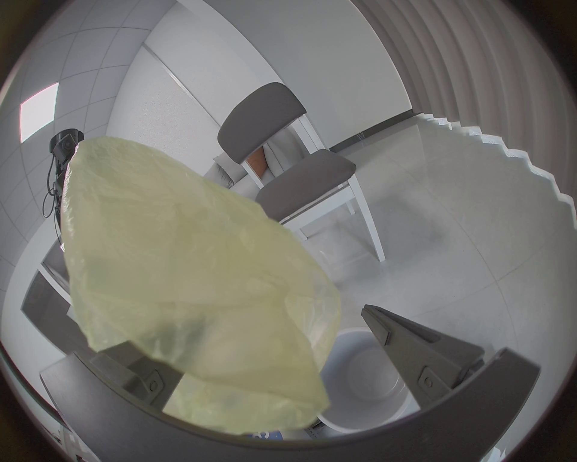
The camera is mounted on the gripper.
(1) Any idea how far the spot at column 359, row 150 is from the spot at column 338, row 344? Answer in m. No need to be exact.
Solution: 1.65 m
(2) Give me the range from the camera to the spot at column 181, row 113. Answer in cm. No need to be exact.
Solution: 150 cm
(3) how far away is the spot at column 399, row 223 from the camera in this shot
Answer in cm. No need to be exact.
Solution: 65 cm
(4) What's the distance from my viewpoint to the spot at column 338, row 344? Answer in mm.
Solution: 336 mm
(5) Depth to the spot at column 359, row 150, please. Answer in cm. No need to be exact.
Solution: 140 cm
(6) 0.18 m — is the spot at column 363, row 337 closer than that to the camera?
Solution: no
